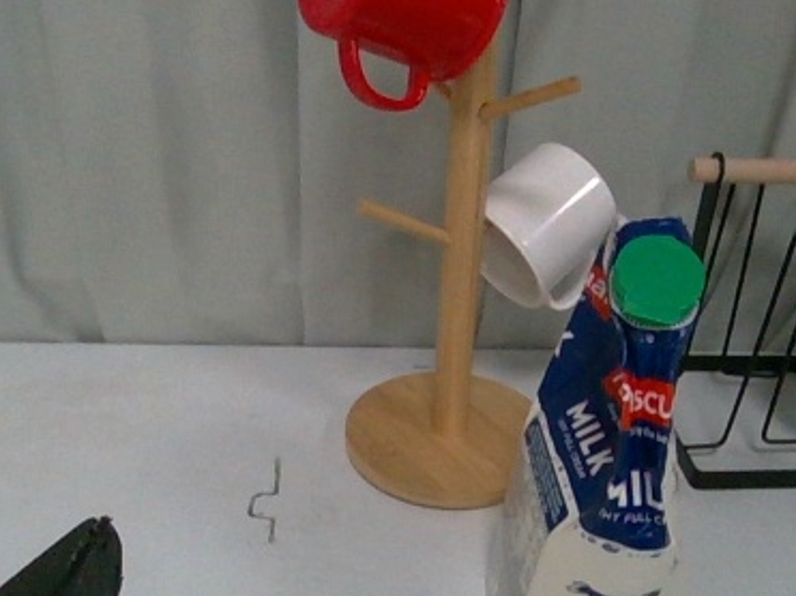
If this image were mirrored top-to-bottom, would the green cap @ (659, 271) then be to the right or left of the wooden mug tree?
right
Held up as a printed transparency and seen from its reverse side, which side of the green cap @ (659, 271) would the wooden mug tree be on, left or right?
right
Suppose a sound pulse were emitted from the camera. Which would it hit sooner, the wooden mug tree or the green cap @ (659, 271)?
the green cap
